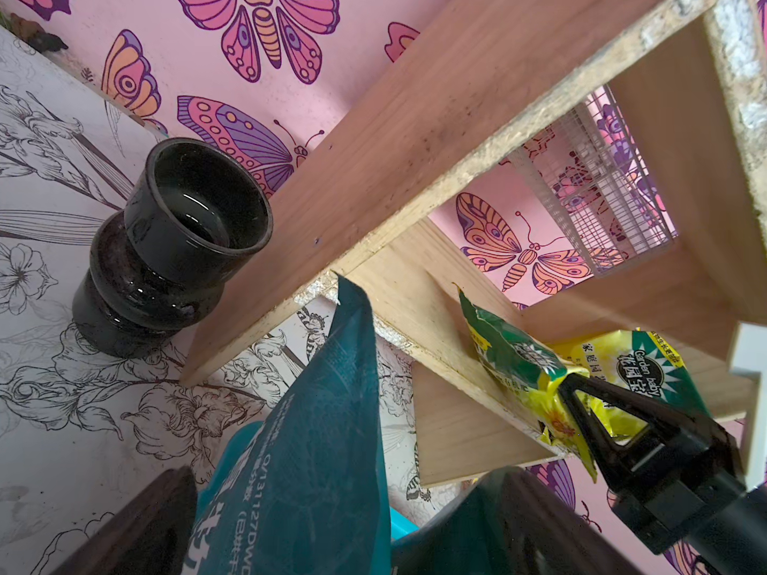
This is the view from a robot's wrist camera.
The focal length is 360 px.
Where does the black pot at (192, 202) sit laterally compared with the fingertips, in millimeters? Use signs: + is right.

-126

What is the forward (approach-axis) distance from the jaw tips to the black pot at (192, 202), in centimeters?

22.5

